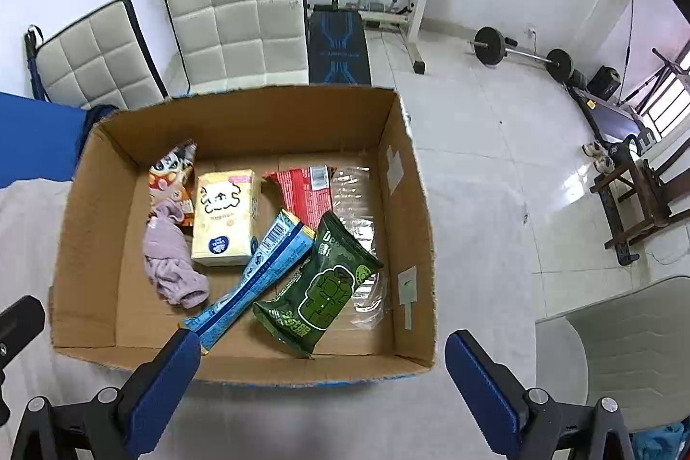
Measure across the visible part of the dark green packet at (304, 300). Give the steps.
Real size ≈ 11.1 cm
Opposite edges: (274, 338), (355, 238)
Apparent size = √((355 - 274)² + (338 - 238)²) = 129 px
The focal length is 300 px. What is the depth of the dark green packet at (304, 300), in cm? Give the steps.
Depth = focal length · real size / apparent size = 300 · 11.1 / 129 = 25.8 cm
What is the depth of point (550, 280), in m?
1.033
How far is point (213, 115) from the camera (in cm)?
26.5
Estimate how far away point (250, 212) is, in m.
0.272
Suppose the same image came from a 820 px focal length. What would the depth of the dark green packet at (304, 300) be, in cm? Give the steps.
Depth = focal length · real size / apparent size = 820 · 11.1 / 129 = 70.6 cm
